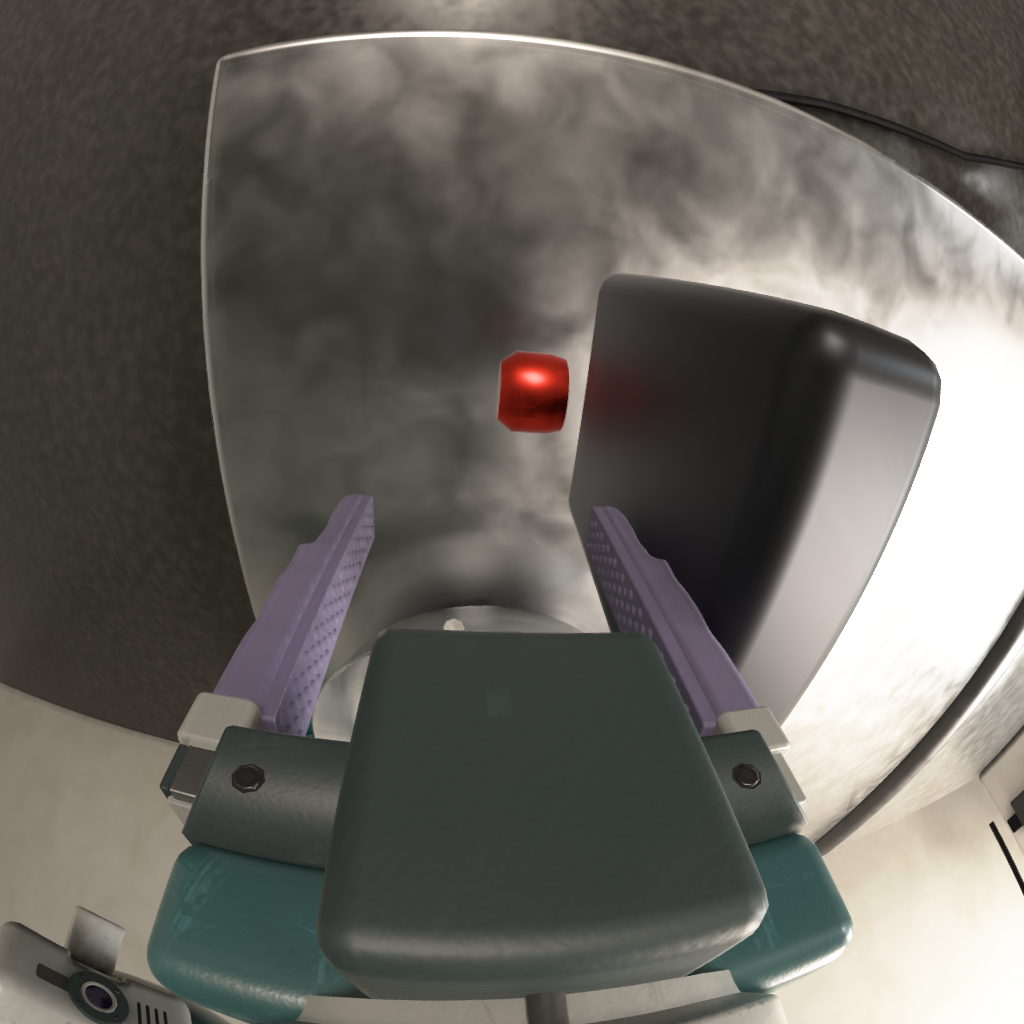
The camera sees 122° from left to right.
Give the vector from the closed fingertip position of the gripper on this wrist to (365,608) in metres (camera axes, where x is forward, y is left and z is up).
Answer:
(0.265, 0.127, -0.087)

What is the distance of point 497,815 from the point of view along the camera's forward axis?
0.03m

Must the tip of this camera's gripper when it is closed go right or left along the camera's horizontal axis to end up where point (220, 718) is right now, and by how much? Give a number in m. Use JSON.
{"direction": "left", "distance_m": 0.037}

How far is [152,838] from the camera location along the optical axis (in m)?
1.46

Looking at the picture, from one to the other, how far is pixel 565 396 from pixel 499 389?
0.04 metres

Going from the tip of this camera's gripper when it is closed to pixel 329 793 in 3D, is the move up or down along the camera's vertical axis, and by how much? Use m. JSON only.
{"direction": "down", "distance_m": 0.031}

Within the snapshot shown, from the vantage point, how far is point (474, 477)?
1.229ft

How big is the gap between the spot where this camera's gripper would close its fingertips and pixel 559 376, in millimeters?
102

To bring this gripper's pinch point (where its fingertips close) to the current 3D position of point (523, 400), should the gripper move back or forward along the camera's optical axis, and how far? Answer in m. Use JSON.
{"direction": "forward", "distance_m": 0.065}

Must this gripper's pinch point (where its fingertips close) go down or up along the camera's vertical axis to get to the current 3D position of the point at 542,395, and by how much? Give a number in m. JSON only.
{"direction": "up", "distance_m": 0.061}

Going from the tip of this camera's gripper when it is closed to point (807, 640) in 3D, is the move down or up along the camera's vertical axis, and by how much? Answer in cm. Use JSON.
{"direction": "down", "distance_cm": 3.0}

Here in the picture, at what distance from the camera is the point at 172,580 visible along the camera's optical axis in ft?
4.77

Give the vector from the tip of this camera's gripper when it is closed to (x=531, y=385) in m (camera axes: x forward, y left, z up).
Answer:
(0.063, -0.020, 0.066)

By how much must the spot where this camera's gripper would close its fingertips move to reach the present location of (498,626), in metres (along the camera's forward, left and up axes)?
(0.174, -0.001, -0.079)

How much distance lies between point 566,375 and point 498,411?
3.9cm

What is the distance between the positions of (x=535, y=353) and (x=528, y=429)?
0.132 feet

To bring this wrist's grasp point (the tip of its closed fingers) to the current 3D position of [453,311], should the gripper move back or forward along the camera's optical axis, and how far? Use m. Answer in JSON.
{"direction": "forward", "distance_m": 0.143}

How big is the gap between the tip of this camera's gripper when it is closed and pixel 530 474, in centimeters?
21.2

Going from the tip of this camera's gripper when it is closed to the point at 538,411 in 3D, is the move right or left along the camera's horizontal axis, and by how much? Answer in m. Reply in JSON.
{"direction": "right", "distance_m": 0.024}

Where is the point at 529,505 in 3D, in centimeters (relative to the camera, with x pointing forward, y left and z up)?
(39.0, -1.4, 0.5)
